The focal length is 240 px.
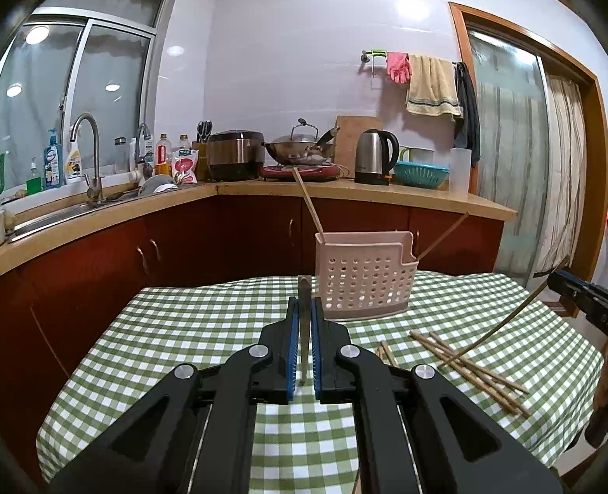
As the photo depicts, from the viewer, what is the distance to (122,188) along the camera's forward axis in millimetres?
887

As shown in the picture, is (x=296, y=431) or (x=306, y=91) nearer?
(x=296, y=431)

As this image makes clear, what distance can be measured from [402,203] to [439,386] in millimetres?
712

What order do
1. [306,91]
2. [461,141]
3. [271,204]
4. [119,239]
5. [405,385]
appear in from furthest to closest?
[306,91] > [461,141] > [271,204] > [119,239] > [405,385]

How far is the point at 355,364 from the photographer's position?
0.069 meters

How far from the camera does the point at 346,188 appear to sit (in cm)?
74.0

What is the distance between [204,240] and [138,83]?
1.202 meters

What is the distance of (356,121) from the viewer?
1.129 meters

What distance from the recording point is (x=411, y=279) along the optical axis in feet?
1.318

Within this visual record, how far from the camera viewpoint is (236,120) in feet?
4.396

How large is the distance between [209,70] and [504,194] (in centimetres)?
225.5

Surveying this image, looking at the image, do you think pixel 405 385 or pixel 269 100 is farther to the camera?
pixel 269 100

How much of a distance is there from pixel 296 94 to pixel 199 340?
1344 mm

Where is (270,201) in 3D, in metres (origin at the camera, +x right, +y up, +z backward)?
(-0.120, 0.162, -0.838)

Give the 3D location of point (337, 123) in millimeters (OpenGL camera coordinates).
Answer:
(178, 663, -1162)

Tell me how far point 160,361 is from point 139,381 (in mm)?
51

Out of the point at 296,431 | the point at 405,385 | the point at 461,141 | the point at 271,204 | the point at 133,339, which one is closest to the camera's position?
the point at 405,385

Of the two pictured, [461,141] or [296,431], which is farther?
[461,141]

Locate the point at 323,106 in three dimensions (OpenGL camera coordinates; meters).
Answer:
(0.108, 0.787, -1.170)

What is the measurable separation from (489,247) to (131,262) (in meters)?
1.124

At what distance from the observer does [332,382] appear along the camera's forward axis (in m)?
0.065

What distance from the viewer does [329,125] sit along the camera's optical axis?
120.0 cm

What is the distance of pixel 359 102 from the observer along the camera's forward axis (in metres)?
1.108
